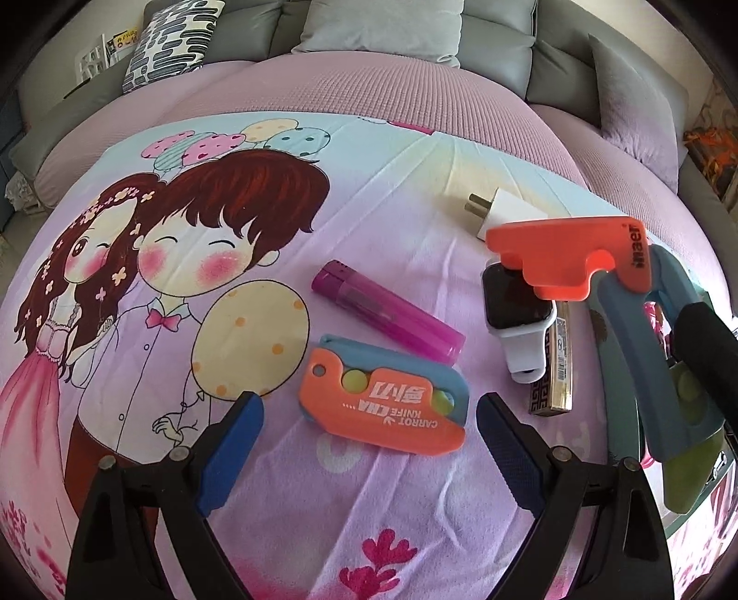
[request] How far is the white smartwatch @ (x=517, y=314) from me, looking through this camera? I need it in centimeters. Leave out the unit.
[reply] 10.4
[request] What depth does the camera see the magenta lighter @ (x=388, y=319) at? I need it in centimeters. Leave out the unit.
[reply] 13.6
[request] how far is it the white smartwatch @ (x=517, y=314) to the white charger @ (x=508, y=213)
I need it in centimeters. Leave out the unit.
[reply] 9.0
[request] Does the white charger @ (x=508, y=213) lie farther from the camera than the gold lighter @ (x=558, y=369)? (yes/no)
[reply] yes
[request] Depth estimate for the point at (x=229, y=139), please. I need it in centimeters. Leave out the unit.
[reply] 20.9
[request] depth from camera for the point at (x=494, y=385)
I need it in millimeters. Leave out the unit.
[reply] 132
